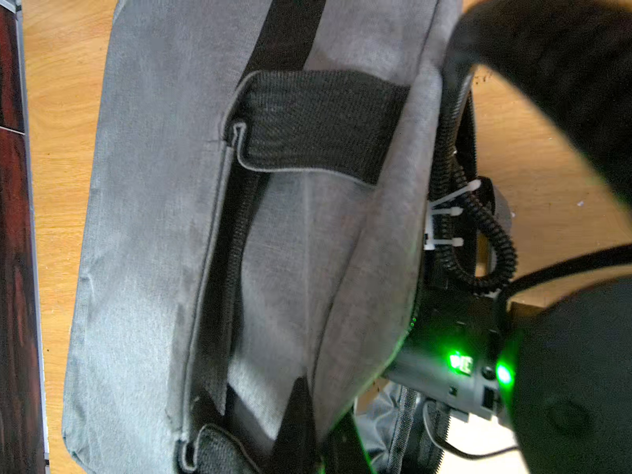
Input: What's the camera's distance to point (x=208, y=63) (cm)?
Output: 12.9 cm
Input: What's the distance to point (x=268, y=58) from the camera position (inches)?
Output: 4.4 in
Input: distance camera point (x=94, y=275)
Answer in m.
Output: 0.193 m
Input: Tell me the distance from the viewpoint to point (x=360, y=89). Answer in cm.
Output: 8.7 cm
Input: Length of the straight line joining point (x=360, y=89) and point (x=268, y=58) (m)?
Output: 0.048 m
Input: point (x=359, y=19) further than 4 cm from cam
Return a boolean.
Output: true
